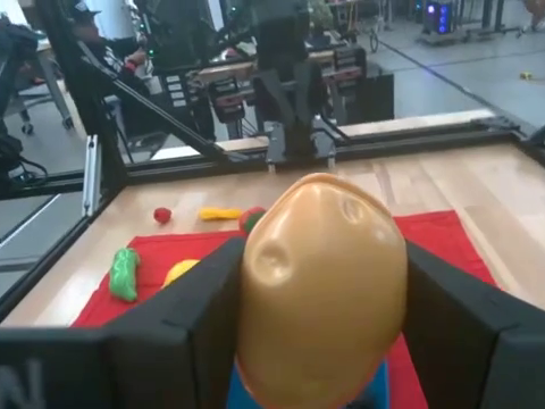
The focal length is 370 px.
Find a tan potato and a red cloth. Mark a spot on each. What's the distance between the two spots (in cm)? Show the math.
Tan potato: at (324, 260), depth ≈ 8.3 cm
Red cloth: at (433, 228), depth ≈ 45.5 cm
Gap in the image plane ≈ 18.0 cm
Depth gap = 45.5 - 8.3 = 37.2 cm
Straight-line distance = √(gap in the image plane² + depth gap²) = √(18.0² + 37.2²) = 41.3 cm
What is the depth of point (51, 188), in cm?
72.9
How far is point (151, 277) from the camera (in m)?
0.452
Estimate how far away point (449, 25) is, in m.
4.787
